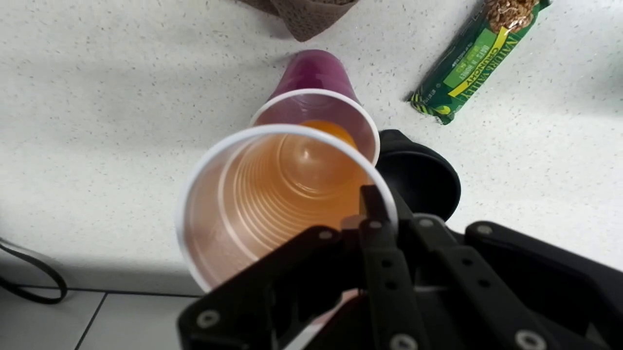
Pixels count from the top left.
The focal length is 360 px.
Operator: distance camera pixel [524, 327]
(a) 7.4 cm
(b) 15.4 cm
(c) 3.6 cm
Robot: a
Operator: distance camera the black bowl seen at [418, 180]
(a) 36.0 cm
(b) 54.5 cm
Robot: a
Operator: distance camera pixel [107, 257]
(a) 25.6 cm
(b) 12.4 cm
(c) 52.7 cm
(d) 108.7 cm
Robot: c
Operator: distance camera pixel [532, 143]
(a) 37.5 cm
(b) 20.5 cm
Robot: a
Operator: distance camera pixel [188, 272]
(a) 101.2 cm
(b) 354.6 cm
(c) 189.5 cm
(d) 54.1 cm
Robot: d
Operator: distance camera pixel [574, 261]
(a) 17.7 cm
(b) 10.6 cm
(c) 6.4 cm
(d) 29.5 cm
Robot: b
